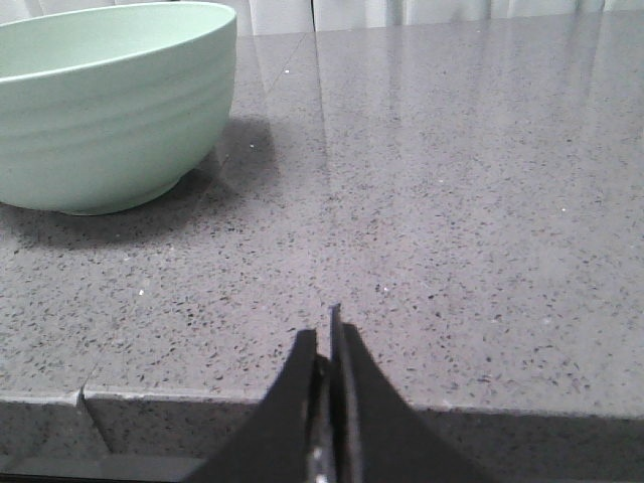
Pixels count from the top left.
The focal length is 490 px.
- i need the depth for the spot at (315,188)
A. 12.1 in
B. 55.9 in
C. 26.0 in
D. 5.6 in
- A. 12.1 in
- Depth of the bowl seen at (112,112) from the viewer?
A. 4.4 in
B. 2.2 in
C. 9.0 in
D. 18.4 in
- C. 9.0 in
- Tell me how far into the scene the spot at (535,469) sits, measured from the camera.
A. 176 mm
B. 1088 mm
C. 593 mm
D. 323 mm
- A. 176 mm
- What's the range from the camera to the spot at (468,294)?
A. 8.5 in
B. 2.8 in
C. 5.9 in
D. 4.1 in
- A. 8.5 in
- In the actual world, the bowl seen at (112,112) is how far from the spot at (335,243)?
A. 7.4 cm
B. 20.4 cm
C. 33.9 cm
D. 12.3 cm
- D. 12.3 cm
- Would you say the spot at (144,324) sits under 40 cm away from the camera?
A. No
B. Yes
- B. Yes
